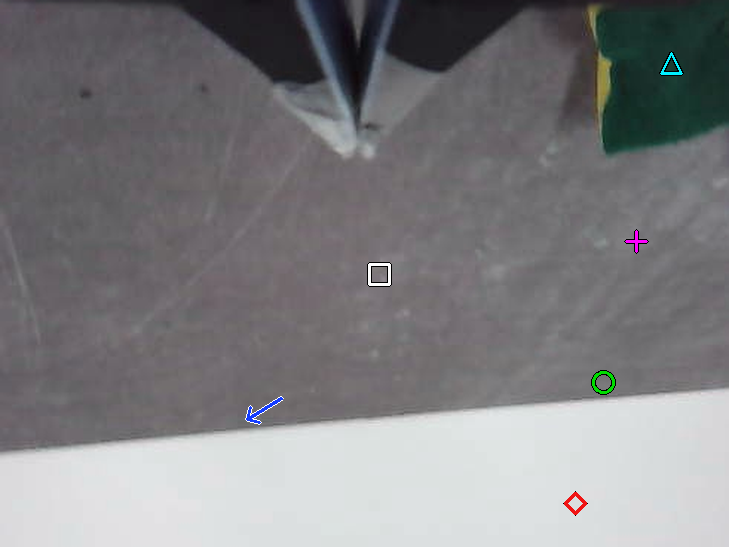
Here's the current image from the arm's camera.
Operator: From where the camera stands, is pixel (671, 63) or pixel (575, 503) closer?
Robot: Pixel (671, 63), by the look of it.
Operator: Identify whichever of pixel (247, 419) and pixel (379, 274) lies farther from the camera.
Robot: My answer is pixel (247, 419).
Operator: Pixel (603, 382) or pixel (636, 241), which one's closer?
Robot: Pixel (636, 241) is nearer.
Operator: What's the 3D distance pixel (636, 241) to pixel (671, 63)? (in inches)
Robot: Around 8.8 inches.
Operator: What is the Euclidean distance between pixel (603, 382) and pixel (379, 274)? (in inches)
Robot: They're about 16.0 inches apart.
